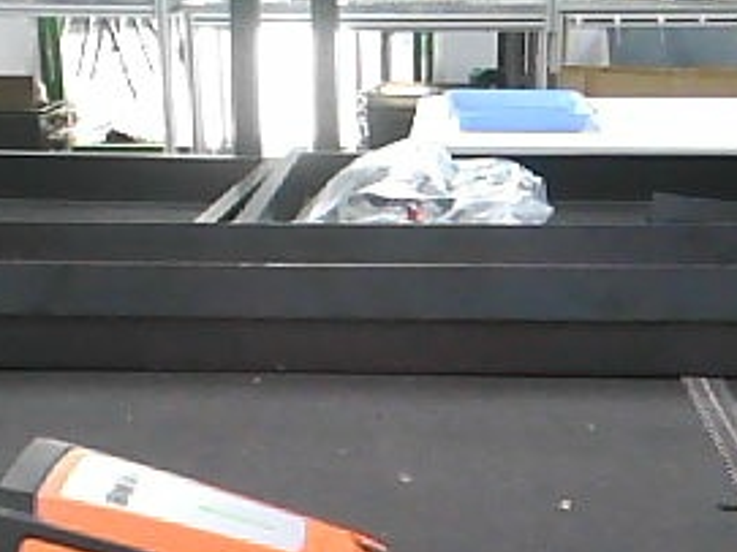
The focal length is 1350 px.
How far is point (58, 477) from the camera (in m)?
0.31
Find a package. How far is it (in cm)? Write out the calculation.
Pixel: (406, 180)
Opposite edges: (331, 180), (543, 185)
Apparent size = √((543 − 331)² + (185 − 180)²) = 212 px
Actual size ≈ 27.1 cm
Depth = focal length × actual size ÷ apparent size = 1350 × 27.1 ÷ 212 = 172.6 cm
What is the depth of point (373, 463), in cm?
79.2
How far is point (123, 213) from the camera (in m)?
1.73
